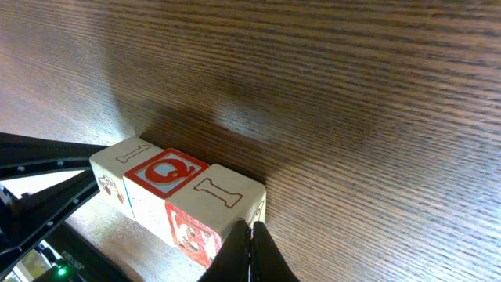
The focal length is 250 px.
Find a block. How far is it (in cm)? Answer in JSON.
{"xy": [127, 153], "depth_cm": 13.2}
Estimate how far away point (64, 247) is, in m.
0.34
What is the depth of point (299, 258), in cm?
12.1
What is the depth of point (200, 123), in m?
0.12
